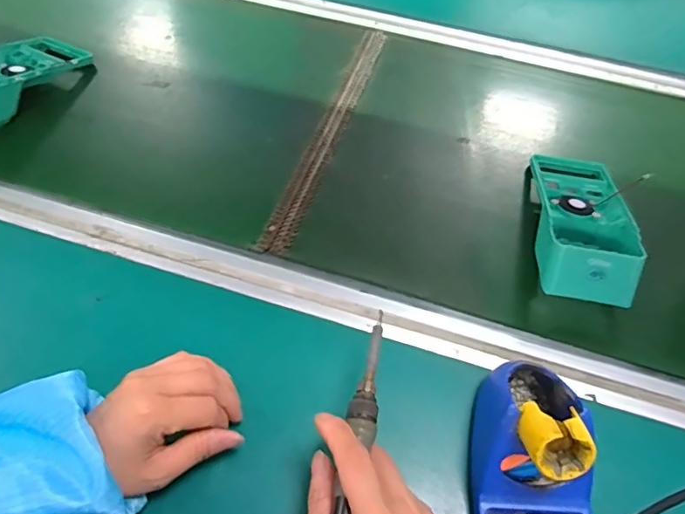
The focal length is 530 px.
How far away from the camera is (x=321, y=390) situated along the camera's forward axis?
1.377 feet

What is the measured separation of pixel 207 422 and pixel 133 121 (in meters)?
0.400

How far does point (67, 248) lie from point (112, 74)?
10.67 inches

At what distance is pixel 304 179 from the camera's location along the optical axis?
1.813 feet

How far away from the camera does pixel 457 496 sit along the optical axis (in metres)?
0.383

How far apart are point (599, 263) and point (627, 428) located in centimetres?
13.5

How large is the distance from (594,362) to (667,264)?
0.499ft

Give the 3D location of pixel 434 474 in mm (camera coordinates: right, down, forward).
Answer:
(70, 164, 398)

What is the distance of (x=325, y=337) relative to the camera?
0.448m

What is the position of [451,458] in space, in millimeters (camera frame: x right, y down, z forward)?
(83, 153, 399)

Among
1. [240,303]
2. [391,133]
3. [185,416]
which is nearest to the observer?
[185,416]

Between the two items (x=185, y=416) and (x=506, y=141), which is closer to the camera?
(x=185, y=416)

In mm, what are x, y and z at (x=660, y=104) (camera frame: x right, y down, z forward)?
(396, -190, 649)

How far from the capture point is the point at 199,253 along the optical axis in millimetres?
495

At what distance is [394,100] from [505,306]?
0.958ft

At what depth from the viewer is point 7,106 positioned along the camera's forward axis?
576 mm

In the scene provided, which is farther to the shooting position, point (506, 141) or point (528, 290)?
point (506, 141)

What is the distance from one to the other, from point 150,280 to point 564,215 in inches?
15.66

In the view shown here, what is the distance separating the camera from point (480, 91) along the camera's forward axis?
2.137 feet

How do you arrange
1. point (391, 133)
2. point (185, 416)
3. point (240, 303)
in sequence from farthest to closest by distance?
point (391, 133) > point (240, 303) > point (185, 416)

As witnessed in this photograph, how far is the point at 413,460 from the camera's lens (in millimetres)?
409

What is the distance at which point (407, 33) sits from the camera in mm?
715
